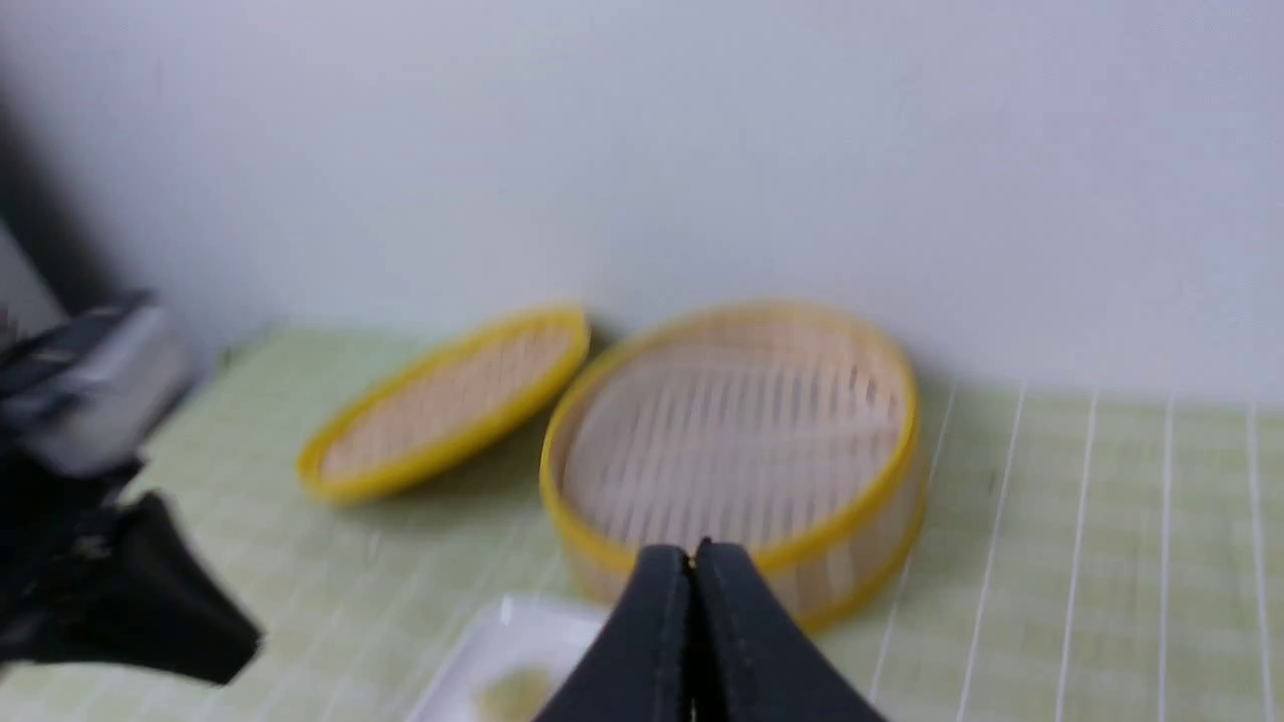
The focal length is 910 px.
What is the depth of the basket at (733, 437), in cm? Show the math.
Actual size: about 26.1 cm
Edges: (548, 433), (925, 482)
Size in the image = sqrt((925 - 548)^2 + (482 - 433)^2) = 380 px
Depth = focal length * actual size / size in the image = 910 * 26.1 / 380 = 62.5 cm
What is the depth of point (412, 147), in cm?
76.7
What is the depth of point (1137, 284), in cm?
60.0
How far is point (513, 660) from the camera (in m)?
0.577
